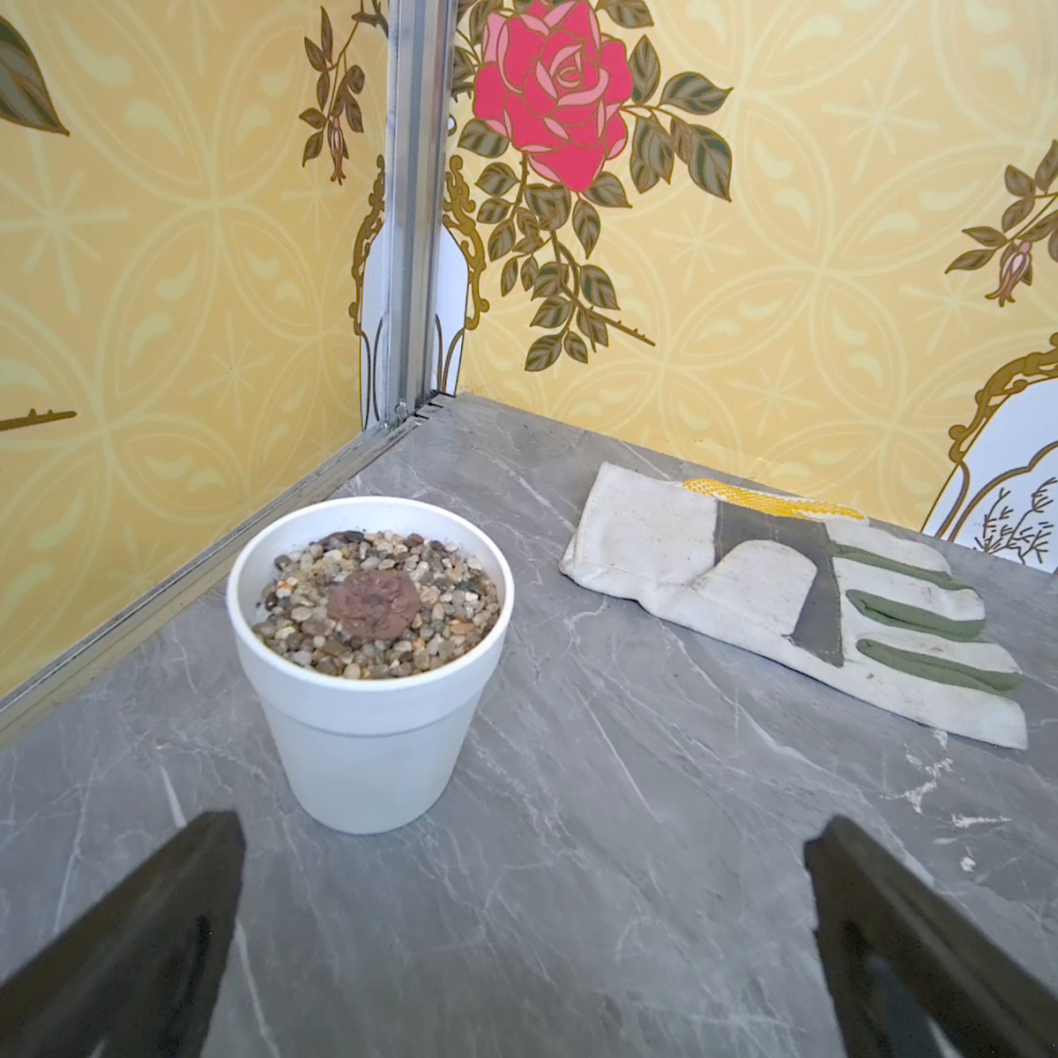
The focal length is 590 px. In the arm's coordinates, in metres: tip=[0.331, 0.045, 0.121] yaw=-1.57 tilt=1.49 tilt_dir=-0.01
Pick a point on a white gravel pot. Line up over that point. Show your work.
White gravel pot: at (368, 659)
Where the gripper would land: below the image
Error right in the image ≈ -0.039 m
Error up in the image ≈ 0.081 m
Image right, in the arm's axes = (cos(yaw), sin(yaw)) = (cos(-1.57), sin(-1.57)) = (0.001, -1.000)
Image up, in the arm's axes = (-sin(yaw), cos(yaw)) = (1.000, 0.001)
Move = error right × image right + error up × image up = -0.039 × (0.001, -1.000) + 0.081 × (1.000, 0.001) = (0.081, 0.039) m
Target = tip + move = (0.331, 0.045) + (0.081, 0.039) = (0.412, 0.084) m
Length of the move = √(0.081² + 0.039²) = 0.090 m
Lined up before the move (within 0.02 m)? 0.090 ≥ 0.02, so no
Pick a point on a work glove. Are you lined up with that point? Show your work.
Work glove: at (796, 594)
Where the gripper would land: below the image
Error right in the image ≈ 0.186 m
Error up in the image ≈ 0.220 m
Image right, in the arm's axes = (cos(yaw), sin(yaw)) = (cos(-1.57), sin(-1.57)) = (0.001, -1.000)
Image up, in the arm's axes = (-sin(yaw), cos(yaw)) = (1.000, 0.001)
Move = error right × image right + error up × image up = 0.186 × (0.001, -1.000) + 0.220 × (1.000, 0.001) = (0.220, -0.186) m
Target = tip + move = (0.331, 0.045) + (0.220, -0.186) = (0.551, -0.141) m
Length of the move = √(0.220² + (-0.186)²) = 0.288 m
Lined up (within 0.02 m)? 0.288 ≥ 0.02, so no
